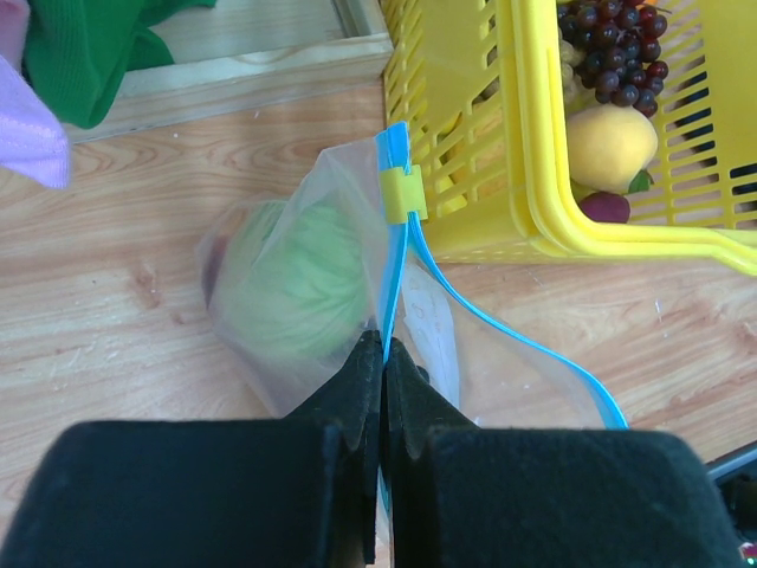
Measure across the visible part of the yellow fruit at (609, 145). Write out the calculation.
Actual size ≈ 7.3 cm
Endpoints: (603, 189), (616, 106)
Size in the image = √((616 − 603)² + (189 − 106)²) = 84 px
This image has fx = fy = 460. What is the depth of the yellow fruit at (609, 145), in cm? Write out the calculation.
Depth = focal length × actual size / size in the image = 460 × 7.3 / 84 = 40.0 cm
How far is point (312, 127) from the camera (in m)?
0.387
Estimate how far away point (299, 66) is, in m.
0.335
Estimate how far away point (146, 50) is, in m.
0.308
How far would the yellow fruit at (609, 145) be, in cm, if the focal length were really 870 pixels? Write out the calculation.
Depth = focal length × actual size / size in the image = 870 × 7.3 / 84 = 75.6 cm
